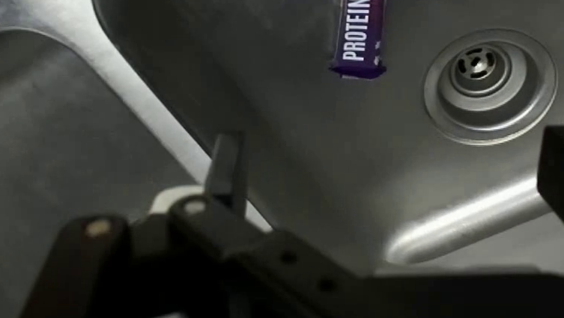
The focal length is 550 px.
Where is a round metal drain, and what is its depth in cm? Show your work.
Position in the image: (492, 76)
Endpoints: (426, 107), (553, 65)
Size in pixels = sqrt((553 - 426)^2 + (107 - 65)^2) = 134 px
Physical size ≈ 10.9 cm
Distance = focal length * physical size / size in pixels = 550 * 10.9 / 134 = 44.7 cm
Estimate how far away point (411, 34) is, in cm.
45.2
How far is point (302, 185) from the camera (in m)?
0.49
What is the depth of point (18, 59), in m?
0.48
